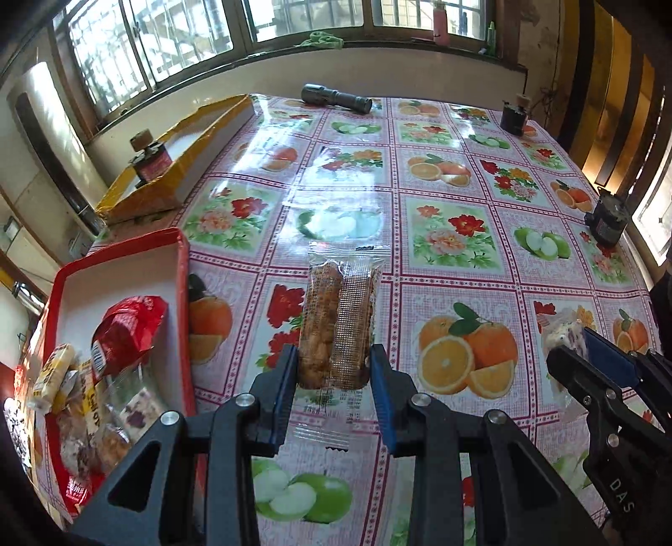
Q: Tell me the distance from the camera to point 166,151. (in inches) Answer in a sentence.
A: Seen from the camera, point 166,151 lies at a depth of 11.1 inches.
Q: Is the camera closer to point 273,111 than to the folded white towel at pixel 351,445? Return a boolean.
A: No folded white towel in view, so I can't say.
Q: At which pixel can you see a red plastic tray, and how far away, in inches?
A: 183,294, 6.8 inches
Q: So how much further back is the black metal flashlight at pixel 336,99 than point 486,287, then? (in inches) Answer in a sentence.
A: The depth offset of the black metal flashlight at pixel 336,99 relative to point 486,287 is 8.8 inches.
Q: distance from camera to point 408,169? (in inches) Answer in a sentence.
A: The depth of point 408,169 is 12.0 inches.
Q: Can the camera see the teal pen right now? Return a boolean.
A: false
